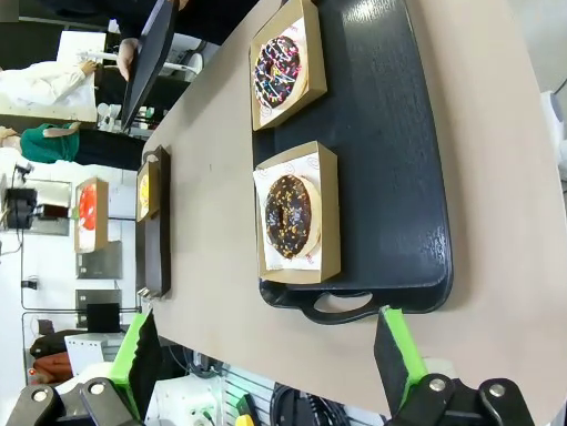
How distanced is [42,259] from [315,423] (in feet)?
14.448

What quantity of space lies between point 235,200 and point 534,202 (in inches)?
18.64

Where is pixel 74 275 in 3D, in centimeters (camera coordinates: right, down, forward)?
(-242.5, 74.1, 421.8)

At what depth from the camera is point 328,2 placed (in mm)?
450

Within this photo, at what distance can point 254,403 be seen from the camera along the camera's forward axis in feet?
2.838

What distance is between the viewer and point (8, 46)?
144.70 inches

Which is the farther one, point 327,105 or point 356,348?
point 327,105

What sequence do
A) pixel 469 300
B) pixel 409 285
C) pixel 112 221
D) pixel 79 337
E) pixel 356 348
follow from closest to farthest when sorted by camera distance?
1. pixel 469 300
2. pixel 409 285
3. pixel 356 348
4. pixel 79 337
5. pixel 112 221

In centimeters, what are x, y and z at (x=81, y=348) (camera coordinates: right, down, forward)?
(-112.7, 77.3, 197.5)

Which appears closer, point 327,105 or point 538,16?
point 327,105

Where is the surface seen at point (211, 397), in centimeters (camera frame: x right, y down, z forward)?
(-19.1, 50.4, 100.4)

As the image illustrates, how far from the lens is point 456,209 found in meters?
0.306

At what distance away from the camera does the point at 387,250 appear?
0.366 m

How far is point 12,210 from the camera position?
69.3 centimetres

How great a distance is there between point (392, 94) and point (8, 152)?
485.8cm

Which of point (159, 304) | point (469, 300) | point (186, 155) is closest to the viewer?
point (469, 300)

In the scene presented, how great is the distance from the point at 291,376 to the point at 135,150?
293.8 cm

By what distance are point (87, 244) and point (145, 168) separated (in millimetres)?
365

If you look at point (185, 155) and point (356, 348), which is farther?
point (185, 155)

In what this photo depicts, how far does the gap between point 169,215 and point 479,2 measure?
0.834 meters

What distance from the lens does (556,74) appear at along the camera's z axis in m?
0.859

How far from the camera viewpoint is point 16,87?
1.983 meters

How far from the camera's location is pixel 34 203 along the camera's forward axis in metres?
0.727
